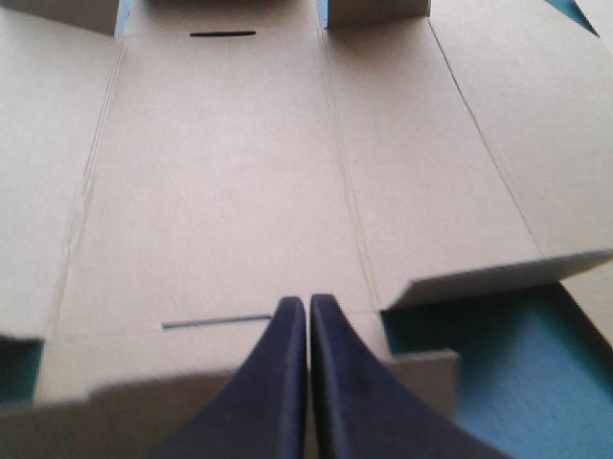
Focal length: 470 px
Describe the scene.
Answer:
A brown cardboard box lies unfolded on a dark teal surface, with its flaps spread out and creases between the panels. Two dark gripper fingers reach in from the bottom of the view.
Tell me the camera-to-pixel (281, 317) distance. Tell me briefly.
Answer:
From the viewpoint of this photo, pixel (281, 317) is 102mm away.
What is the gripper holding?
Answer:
The gripper isn't visibly holding anything.
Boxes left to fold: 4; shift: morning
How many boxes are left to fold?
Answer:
There are 4 boxes left to fold.
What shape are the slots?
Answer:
Long, thin and straight
